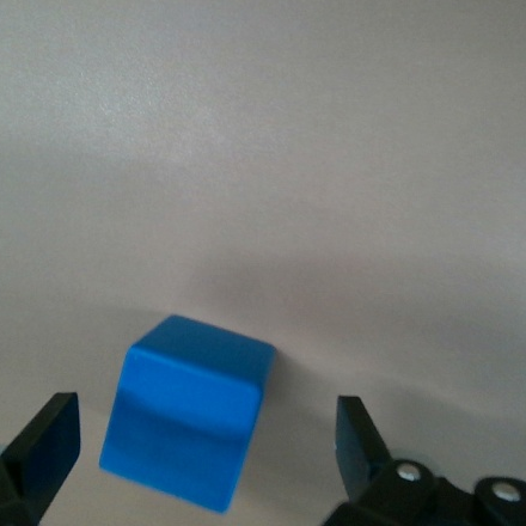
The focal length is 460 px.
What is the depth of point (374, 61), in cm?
18.4
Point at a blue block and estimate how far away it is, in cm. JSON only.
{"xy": [185, 428], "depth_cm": 15.4}
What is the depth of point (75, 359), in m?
0.212
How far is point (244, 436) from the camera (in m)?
0.152
